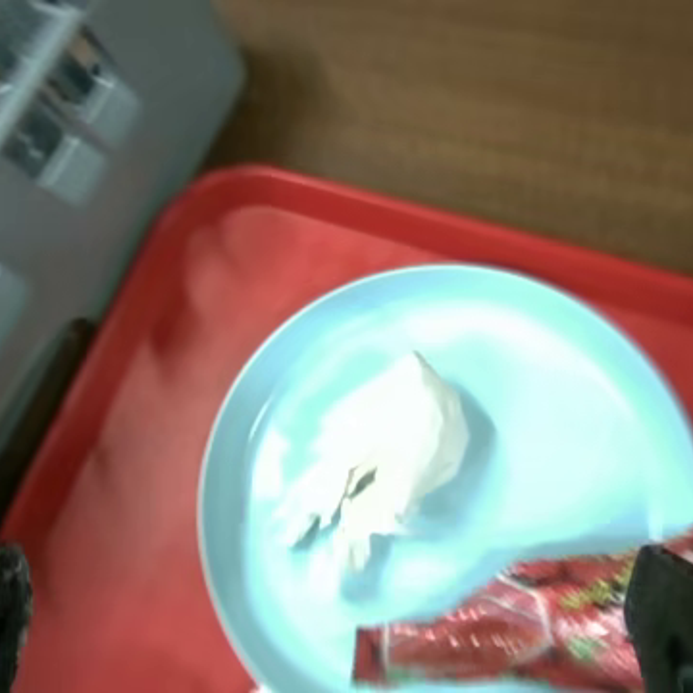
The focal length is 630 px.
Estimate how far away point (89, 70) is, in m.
0.251
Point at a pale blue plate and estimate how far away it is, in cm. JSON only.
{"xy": [584, 480], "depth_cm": 23.2}
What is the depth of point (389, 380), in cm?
25.8
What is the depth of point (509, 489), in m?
0.239
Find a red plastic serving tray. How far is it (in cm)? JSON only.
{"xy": [270, 233], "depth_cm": 29.9}
